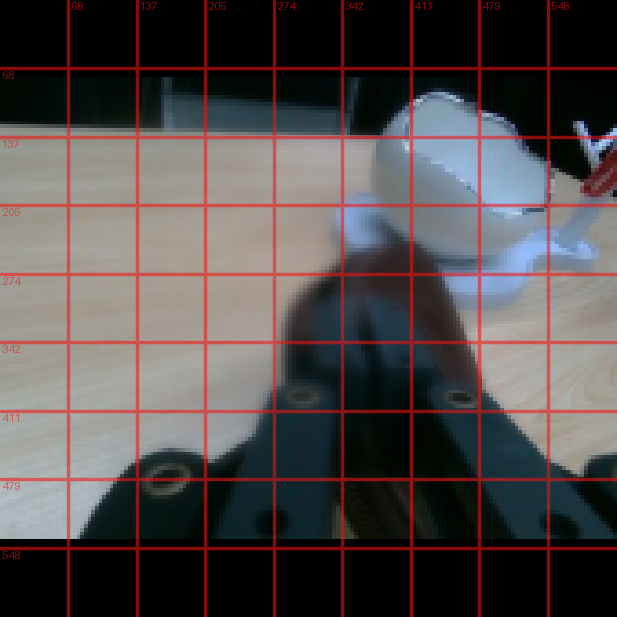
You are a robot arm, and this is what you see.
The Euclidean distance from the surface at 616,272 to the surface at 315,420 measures 450 mm.
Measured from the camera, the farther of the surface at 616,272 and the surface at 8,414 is the surface at 616,272.
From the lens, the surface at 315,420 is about 66 mm away.
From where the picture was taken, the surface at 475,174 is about 340 mm away.
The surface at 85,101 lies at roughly 1351 mm from the camera.
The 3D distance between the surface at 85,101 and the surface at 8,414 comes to 1491 mm.
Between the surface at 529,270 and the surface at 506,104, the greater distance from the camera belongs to the surface at 506,104.
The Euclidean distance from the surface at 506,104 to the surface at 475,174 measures 1231 mm.
